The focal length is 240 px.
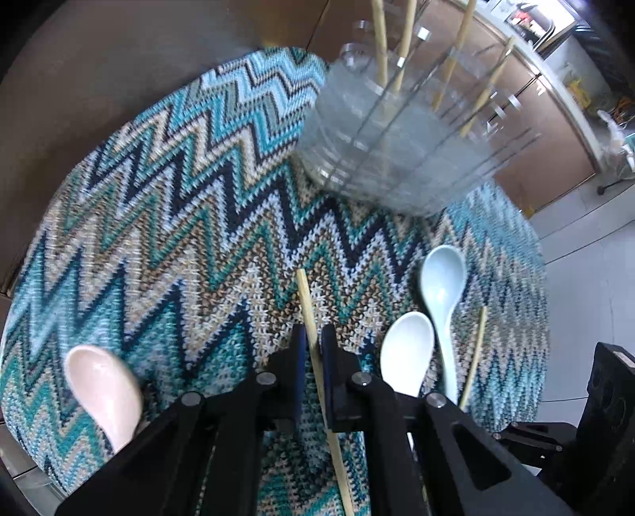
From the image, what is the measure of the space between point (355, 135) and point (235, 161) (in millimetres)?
90

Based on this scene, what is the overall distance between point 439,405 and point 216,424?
0.073 m

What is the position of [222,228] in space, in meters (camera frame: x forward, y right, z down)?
(0.144, -0.057, -0.024)

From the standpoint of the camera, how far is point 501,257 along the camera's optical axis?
244 millimetres

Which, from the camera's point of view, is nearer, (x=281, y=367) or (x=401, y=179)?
(x=281, y=367)

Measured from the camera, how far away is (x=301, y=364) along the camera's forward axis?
0.092 metres

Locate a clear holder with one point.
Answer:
(397, 131)

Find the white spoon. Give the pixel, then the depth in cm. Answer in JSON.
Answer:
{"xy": [406, 353], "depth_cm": 14.5}

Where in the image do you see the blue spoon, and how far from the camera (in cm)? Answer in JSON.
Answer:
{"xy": [443, 282], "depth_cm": 17.2}

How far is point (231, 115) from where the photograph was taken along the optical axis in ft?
0.576

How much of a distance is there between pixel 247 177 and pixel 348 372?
14.2cm

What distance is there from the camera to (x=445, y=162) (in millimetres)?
128

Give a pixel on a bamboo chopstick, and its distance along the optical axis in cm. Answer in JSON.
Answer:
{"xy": [307, 296], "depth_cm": 14.2}

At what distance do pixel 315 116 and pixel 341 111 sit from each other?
0.091 feet

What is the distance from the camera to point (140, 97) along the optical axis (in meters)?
0.148

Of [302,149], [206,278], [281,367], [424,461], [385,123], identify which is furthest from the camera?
[302,149]

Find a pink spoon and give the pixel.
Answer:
(102,389)

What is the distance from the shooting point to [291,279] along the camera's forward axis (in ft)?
0.487

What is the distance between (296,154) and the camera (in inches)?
7.20

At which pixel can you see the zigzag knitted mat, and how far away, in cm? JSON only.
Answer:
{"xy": [166, 222], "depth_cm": 13.2}

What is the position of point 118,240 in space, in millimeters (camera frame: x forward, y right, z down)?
(116, -123, -17)

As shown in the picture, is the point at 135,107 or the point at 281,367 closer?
the point at 281,367

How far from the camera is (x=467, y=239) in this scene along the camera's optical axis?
0.736 feet
